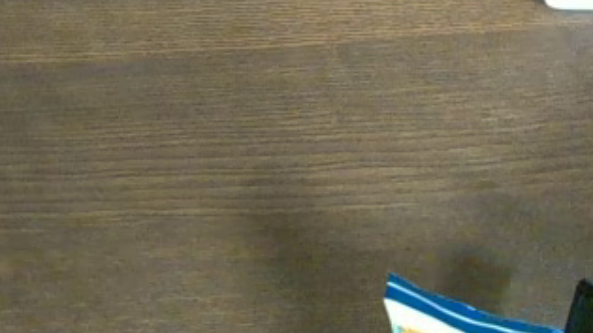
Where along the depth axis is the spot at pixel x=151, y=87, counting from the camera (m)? 0.380 meters
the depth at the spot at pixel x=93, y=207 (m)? 0.366 meters
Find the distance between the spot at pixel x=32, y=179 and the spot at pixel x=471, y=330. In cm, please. 26.0 centimeters
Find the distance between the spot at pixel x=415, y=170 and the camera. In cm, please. 37.4 centimeters
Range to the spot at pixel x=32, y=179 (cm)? 36.8 centimeters
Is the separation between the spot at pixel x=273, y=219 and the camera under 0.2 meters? no
